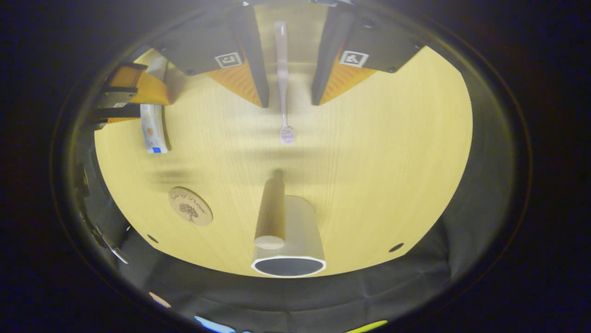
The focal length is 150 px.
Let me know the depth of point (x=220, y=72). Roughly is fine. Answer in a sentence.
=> It's roughly 78 mm from the lens.
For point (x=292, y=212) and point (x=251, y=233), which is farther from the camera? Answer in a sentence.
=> The more distant is point (x=251, y=233).
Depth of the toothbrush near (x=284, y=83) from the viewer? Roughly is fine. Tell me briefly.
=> Estimated at 133 mm.
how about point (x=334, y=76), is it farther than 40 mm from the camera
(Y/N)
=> Y
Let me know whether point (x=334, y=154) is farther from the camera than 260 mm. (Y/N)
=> N
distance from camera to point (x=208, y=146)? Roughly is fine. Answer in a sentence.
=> The depth is 163 mm.
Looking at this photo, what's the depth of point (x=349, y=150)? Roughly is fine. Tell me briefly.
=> Looks like 174 mm.
